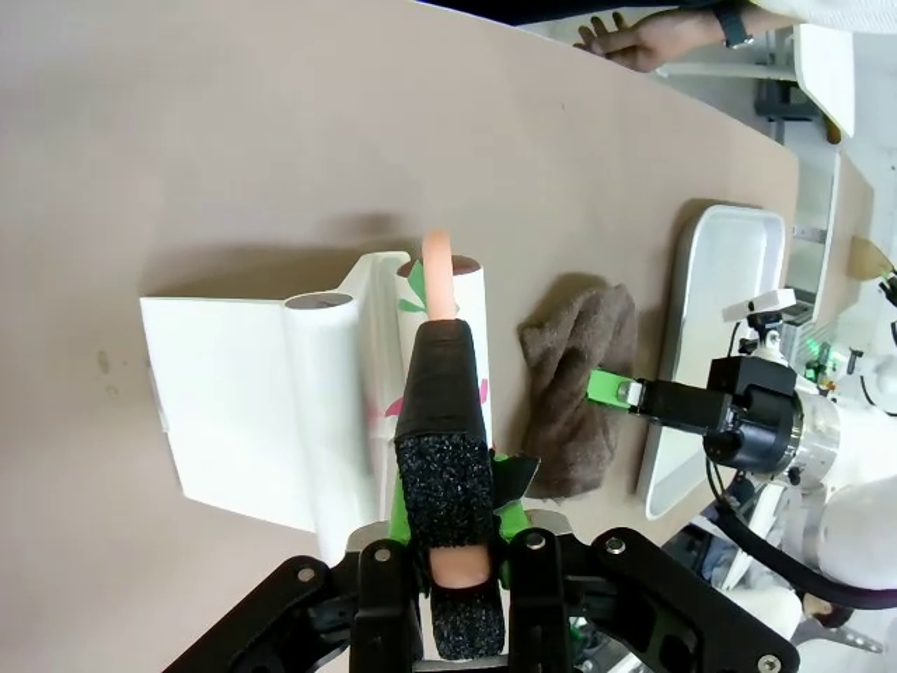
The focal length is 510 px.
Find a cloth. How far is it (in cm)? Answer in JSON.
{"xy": [571, 433], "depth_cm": 36.4}
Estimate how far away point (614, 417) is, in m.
0.388
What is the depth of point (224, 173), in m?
0.198
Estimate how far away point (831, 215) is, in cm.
133.8
